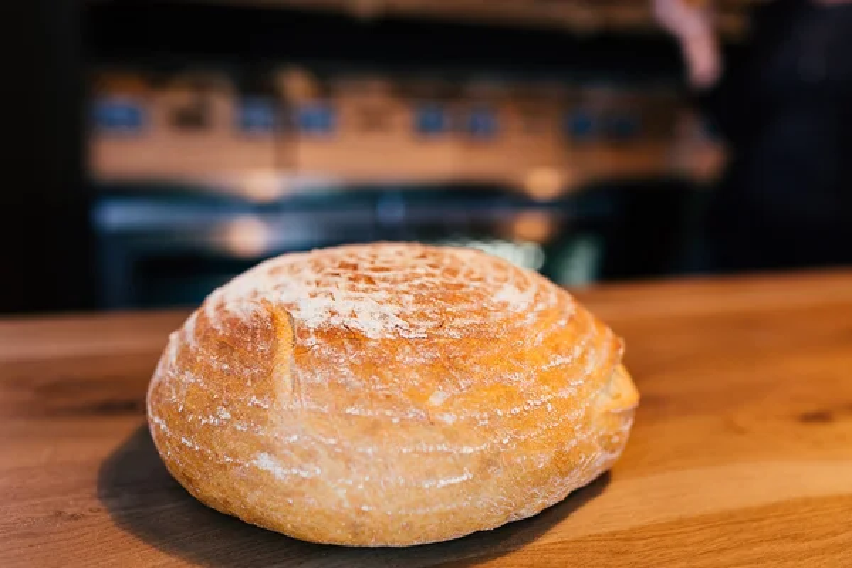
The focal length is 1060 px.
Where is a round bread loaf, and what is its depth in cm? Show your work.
Position in the image: (386, 394)
Edge pixels: (148, 402), (634, 389)
Apparent span = sqrt((634 - 148)^2 + (402 - 389)^2) = 486 px
Physical span: about 22.0 cm
Distance from the camera = focal length * physical span / apparent span = 1060 * 22.0 / 486 = 48.0 cm
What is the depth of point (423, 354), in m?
0.48
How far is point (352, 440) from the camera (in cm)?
45.6
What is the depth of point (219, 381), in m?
0.49
